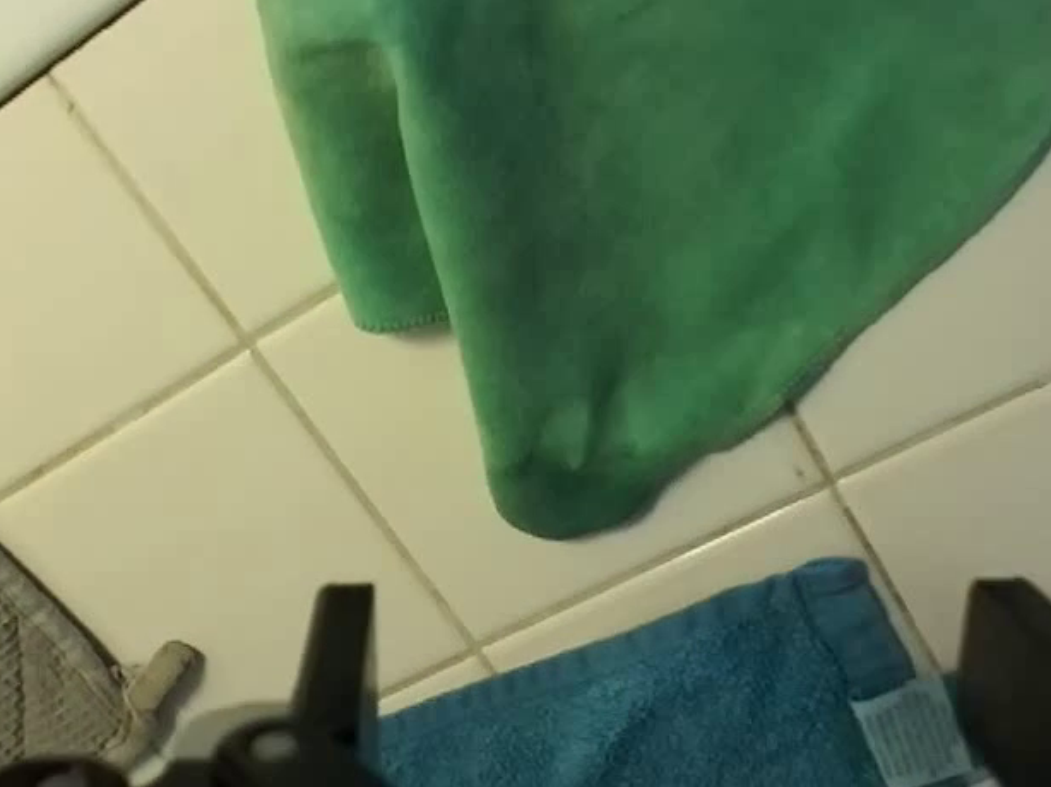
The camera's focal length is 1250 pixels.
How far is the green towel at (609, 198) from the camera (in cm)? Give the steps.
True size ≈ 15.9 cm
Edges: (312, 198), (1005, 198)
Size in the image = 1005 − 312 = 693 px
Distance = focal length × true size ÷ size in the image = 1250 × 15.9 ÷ 693 = 28.7 cm
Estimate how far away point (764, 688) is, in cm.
35.1
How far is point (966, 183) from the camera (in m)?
0.286
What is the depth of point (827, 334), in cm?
30.5
